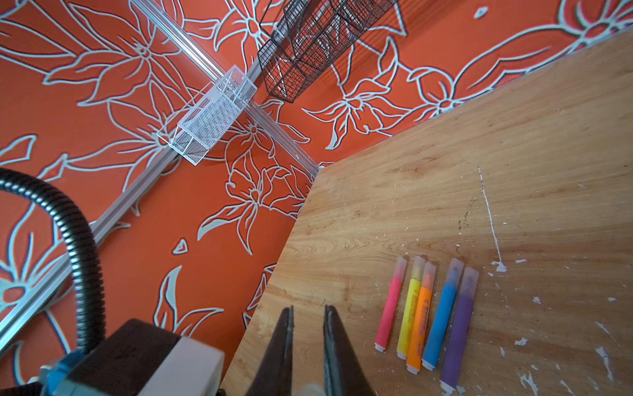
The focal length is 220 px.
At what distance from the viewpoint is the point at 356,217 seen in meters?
0.54

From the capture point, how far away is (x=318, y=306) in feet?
1.50

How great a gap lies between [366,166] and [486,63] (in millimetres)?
328

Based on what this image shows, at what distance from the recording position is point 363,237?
482mm

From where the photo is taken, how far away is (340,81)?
2.010 feet

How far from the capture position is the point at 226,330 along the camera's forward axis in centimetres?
62.2

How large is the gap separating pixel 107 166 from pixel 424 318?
0.72m

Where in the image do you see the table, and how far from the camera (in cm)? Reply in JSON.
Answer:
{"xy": [513, 137], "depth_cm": 36.0}

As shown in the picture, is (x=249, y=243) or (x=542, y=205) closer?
(x=542, y=205)

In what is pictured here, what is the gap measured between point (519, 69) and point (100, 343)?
673 mm

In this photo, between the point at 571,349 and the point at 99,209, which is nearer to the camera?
the point at 571,349

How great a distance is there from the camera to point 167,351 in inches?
3.51

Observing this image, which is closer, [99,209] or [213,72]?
[99,209]

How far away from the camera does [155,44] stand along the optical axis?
26.00 inches

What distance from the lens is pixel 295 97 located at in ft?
1.87

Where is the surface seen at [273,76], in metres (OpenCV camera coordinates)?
(-0.108, -0.326, 0.669)

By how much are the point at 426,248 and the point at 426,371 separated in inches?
6.20

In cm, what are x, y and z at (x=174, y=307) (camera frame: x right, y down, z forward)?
(-34.1, 27.5, 56.2)
